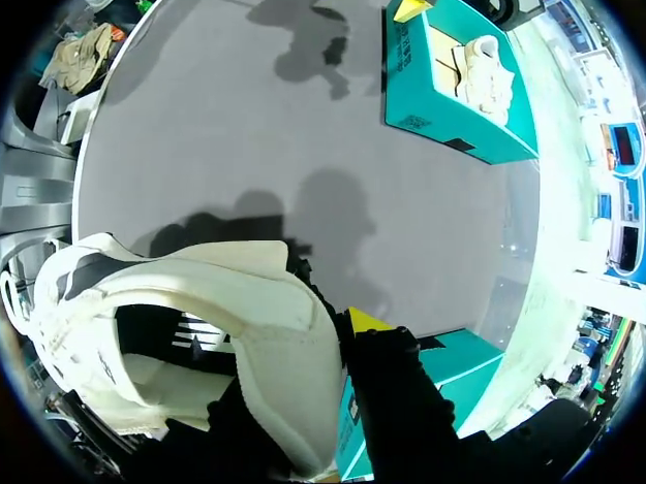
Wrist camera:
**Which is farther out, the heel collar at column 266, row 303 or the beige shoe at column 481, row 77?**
The beige shoe.

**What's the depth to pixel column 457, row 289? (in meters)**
0.393m.

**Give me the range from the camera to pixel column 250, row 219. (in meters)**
0.308m.

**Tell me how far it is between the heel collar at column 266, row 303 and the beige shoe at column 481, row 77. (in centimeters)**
51.9cm.

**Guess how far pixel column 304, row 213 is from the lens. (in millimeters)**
320mm.

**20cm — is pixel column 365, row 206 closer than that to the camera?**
No.

